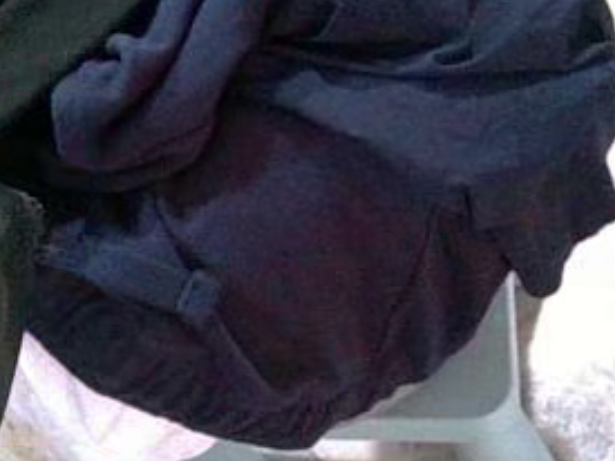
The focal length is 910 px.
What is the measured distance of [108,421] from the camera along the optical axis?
337 millimetres

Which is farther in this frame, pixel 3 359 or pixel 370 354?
pixel 370 354

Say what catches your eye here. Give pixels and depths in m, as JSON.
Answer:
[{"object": "navy garment", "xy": [379, 133], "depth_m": 0.282}]

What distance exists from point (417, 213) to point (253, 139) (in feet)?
0.196

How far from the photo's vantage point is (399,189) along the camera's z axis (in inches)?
11.52

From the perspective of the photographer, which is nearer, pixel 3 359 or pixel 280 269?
pixel 3 359

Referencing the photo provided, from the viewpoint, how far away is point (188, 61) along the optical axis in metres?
0.272

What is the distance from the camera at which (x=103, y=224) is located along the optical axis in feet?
0.932

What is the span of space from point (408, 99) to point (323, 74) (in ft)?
0.092

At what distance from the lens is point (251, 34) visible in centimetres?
27.5

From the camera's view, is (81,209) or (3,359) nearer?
(3,359)

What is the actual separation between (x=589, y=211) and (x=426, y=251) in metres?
0.070

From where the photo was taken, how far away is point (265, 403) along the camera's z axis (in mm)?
318

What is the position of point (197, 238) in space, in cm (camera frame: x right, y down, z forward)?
(-3.5, 0.3, 28.4)

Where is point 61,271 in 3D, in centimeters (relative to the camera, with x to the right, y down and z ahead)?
(-8.0, 1.4, 28.7)

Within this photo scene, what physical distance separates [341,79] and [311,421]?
13.6 cm

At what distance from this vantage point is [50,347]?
305mm

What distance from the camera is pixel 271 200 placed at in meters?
0.287
